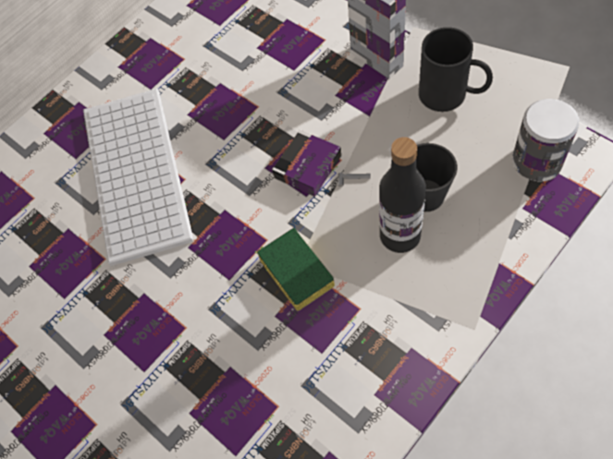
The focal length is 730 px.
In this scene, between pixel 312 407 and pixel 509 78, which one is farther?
pixel 509 78

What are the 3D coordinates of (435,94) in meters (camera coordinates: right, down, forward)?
(0.198, -0.209, 1.133)

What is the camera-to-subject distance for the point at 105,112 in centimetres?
121.0

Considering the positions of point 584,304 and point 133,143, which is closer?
point 133,143

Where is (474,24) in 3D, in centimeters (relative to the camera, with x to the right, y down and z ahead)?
(51.2, -62.5, 223.1)

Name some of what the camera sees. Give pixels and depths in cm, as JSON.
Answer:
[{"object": "sponge", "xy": [296, 269], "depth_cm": 103.5}, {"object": "box", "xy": [376, 21], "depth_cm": 111.2}, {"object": "bottle", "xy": [401, 199], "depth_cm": 93.1}, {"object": "hex key", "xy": [350, 176], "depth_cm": 111.9}]

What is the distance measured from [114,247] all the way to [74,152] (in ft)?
0.691

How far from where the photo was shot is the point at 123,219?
3.658 ft

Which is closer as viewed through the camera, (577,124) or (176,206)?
(577,124)

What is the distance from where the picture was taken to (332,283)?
1.034m

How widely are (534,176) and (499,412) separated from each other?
803 mm

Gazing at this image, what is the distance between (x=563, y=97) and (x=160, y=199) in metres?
1.388

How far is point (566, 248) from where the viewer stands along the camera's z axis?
1871 millimetres

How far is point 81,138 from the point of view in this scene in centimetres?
121.1

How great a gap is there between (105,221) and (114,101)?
0.231 metres

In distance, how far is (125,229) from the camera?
3.629 ft

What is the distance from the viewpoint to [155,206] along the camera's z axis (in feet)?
3.663

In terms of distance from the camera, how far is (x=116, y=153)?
116.9cm
